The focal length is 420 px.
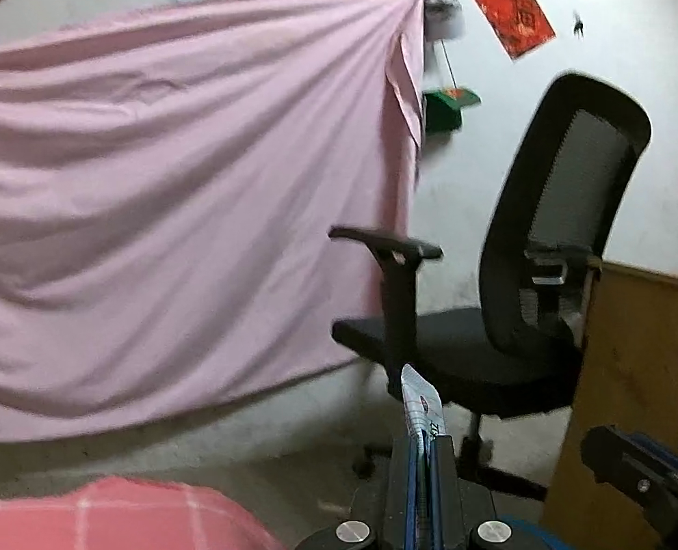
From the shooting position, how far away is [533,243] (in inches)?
22.79

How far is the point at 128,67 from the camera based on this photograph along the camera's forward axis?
84.3cm

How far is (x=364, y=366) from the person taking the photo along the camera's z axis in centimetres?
124.2

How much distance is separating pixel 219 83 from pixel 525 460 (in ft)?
4.689

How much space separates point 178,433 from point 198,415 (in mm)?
82

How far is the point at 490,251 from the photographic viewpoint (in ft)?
1.860

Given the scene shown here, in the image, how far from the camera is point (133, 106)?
2.854 ft

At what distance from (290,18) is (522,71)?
84.0 centimetres

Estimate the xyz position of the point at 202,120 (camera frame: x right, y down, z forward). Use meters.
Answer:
(-0.342, -0.383, 0.947)

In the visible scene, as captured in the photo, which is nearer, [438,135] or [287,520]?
[287,520]

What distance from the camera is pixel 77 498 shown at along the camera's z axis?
283mm

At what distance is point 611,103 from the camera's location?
0.509m

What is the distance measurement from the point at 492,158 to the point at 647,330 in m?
0.952

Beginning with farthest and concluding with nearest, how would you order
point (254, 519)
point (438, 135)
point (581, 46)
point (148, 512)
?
point (581, 46) > point (438, 135) > point (254, 519) > point (148, 512)

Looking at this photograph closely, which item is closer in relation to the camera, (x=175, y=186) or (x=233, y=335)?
(x=175, y=186)

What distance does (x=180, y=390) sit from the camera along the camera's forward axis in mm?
1013

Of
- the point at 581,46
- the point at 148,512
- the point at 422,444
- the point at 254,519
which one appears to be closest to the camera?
the point at 422,444

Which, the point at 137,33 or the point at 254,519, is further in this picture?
the point at 137,33

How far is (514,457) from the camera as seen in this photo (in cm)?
118.8

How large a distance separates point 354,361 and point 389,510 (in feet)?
3.823

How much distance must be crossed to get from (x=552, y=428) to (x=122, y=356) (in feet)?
4.838

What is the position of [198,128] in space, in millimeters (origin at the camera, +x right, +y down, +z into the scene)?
(-350, -362, 947)

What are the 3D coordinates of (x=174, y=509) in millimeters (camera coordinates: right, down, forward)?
(-152, 192, 303)
